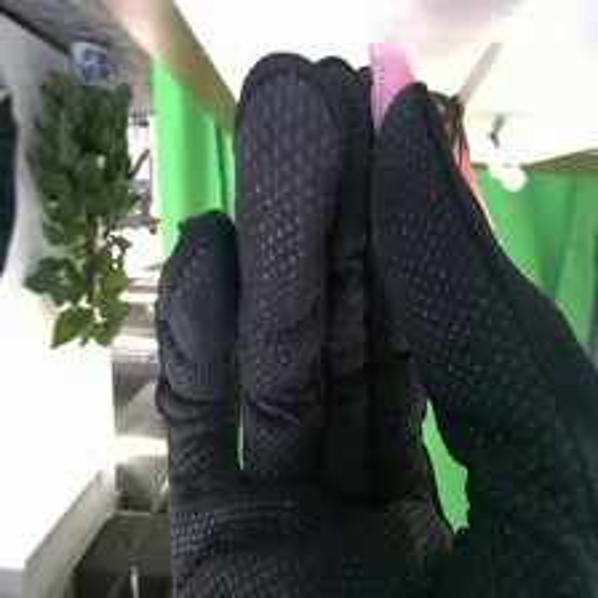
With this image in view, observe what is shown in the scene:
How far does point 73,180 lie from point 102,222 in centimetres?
28.8

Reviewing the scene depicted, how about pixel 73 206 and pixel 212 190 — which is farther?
pixel 73 206

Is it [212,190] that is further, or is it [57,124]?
[57,124]

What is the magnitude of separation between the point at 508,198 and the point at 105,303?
2978mm

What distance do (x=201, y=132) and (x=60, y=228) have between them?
6.230 ft

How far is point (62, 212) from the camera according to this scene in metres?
2.341

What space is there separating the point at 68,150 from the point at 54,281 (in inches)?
23.74

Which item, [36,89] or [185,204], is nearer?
[185,204]

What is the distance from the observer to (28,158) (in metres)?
2.243

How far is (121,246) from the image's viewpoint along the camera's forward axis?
280.8 centimetres

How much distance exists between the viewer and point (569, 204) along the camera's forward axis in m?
1.117

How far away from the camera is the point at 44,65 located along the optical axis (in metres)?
2.287

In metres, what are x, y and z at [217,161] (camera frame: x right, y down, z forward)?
(-0.348, -0.315, 1.242)

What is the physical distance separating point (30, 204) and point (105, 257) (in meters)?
0.555

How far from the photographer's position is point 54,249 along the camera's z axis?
2417 millimetres

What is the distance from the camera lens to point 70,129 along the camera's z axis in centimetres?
226.5

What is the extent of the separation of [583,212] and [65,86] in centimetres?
315.3

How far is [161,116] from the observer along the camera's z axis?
120.5 cm

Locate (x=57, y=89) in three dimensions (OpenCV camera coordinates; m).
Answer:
(-1.847, -0.883, 2.256)

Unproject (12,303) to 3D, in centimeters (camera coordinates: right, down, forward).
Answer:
(-211.2, 2.4, 217.9)

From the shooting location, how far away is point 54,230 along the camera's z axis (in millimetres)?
2357
